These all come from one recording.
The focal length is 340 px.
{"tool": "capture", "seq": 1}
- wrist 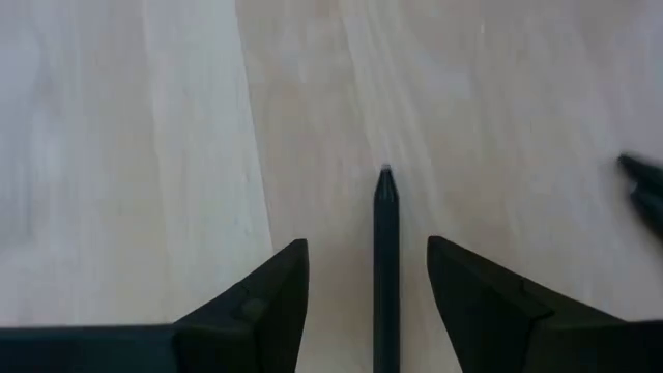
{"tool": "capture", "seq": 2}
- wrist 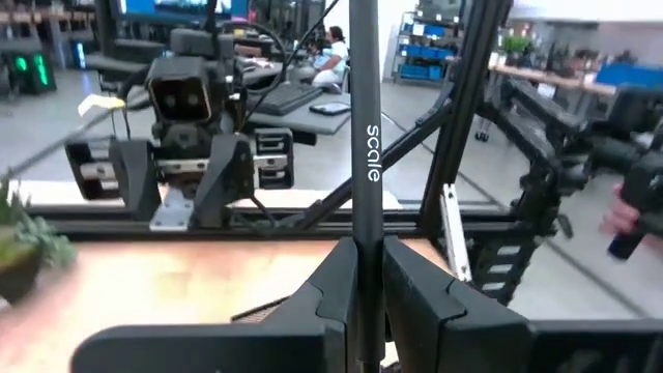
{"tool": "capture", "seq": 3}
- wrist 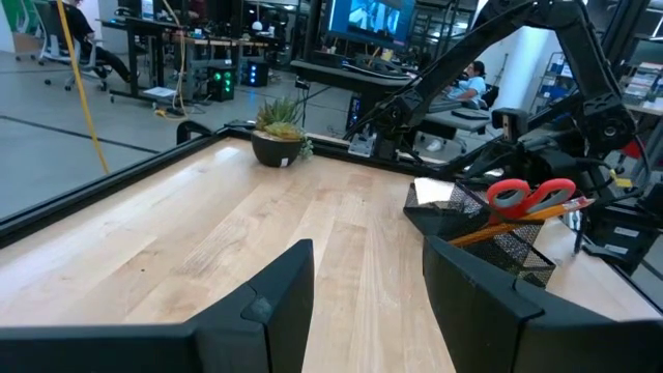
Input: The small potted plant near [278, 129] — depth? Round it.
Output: roughly 63 cm
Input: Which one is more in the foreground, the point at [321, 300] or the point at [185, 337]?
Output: the point at [185, 337]
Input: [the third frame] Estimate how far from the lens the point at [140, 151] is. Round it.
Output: roughly 259 cm
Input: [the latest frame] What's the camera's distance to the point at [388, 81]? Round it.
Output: roughly 127 cm
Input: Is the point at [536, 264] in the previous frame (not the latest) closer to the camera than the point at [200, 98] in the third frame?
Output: yes
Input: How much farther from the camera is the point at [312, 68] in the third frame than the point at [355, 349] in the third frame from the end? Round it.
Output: 123 cm
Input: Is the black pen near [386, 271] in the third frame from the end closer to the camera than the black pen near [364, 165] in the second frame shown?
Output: no
